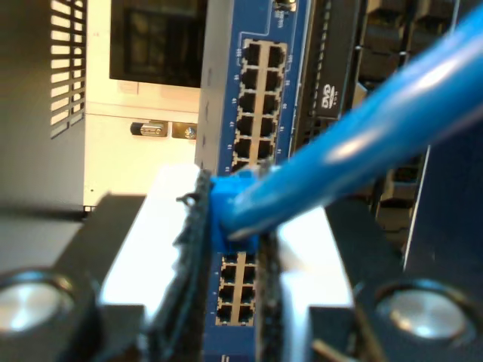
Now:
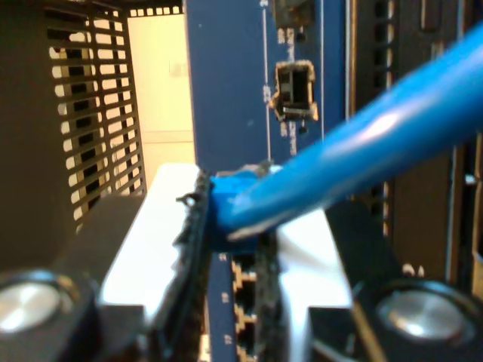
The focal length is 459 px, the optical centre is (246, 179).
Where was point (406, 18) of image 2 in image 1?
out of view
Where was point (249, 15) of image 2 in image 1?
out of view
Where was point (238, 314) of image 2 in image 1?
[240, 112]
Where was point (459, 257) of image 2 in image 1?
[349, 82]
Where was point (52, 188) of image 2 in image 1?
[43, 80]
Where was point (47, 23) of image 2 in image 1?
out of view
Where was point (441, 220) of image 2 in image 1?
[344, 64]
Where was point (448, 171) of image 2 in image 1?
[349, 41]
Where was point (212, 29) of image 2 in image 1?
out of view
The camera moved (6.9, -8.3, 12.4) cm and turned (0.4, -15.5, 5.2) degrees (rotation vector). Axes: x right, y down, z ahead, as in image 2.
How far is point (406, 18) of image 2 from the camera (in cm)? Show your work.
In image 1: out of view, so can't triangulate
Estimated depth ≈ 10.9 cm
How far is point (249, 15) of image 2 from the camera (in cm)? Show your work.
In image 1: out of view, so can't triangulate
Estimated depth ≈ 12.3 cm
